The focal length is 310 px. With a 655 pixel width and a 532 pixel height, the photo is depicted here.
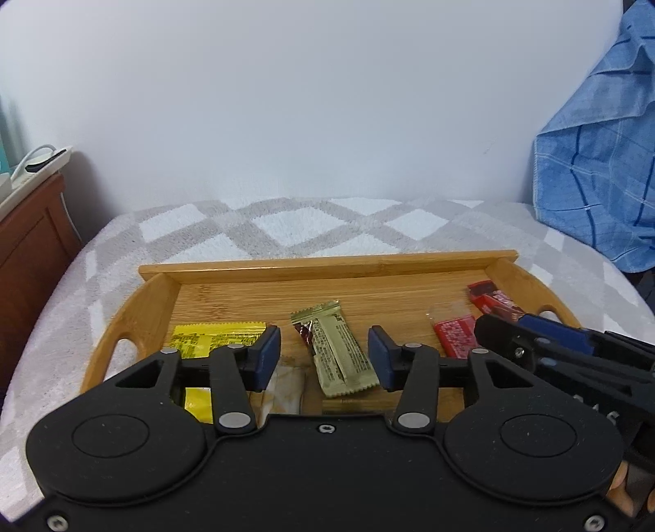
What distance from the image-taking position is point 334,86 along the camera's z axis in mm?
377

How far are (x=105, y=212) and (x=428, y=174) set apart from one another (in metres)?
0.57

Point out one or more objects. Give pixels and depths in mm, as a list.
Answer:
- grey checked blanket (295, 225): 376 mm
- wooden tray (328, 266): 265 mm
- yellow packet (215, 338): 200 mm
- gold wrapper (342, 356): 190 mm

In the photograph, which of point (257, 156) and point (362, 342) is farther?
point (257, 156)

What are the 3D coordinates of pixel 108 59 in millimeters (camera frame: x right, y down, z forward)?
(-320, -292, 290)

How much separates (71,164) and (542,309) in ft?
2.25

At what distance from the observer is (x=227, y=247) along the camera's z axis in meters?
0.33

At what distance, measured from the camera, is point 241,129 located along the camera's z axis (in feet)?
1.32

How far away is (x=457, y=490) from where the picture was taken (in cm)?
3.9

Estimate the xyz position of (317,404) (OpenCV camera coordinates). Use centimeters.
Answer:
(-0.5, 8.9, 17.2)

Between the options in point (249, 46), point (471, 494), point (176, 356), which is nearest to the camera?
point (471, 494)

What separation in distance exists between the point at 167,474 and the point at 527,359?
0.502 feet

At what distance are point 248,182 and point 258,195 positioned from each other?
27 millimetres

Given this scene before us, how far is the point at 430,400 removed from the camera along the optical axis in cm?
6.8

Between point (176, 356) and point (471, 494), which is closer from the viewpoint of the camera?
point (471, 494)

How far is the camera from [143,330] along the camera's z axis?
7.92 inches

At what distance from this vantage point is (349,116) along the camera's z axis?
0.41 meters

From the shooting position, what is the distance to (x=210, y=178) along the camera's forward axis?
0.44 meters
